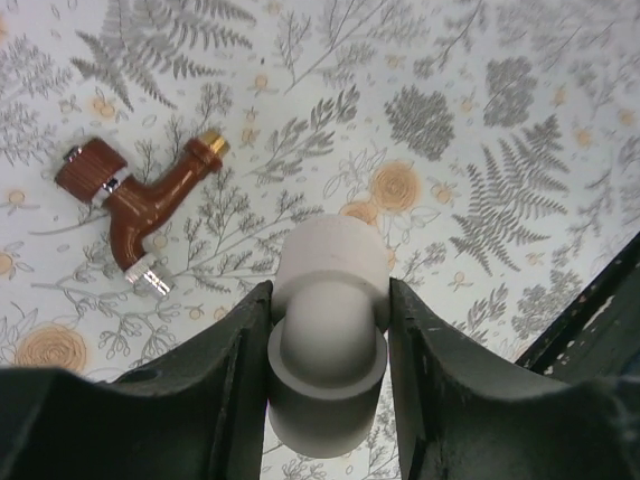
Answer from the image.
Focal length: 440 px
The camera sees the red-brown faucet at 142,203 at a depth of 27.7 cm.
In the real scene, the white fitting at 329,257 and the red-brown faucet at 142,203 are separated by 18.8 cm, point to point.
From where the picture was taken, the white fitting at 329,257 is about 12.9 cm away.
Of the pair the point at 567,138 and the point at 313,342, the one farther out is the point at 567,138.
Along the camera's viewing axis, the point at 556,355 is 37.0 cm out.
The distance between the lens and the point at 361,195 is 33.5 cm.
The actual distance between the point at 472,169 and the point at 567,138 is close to 10.5 cm.
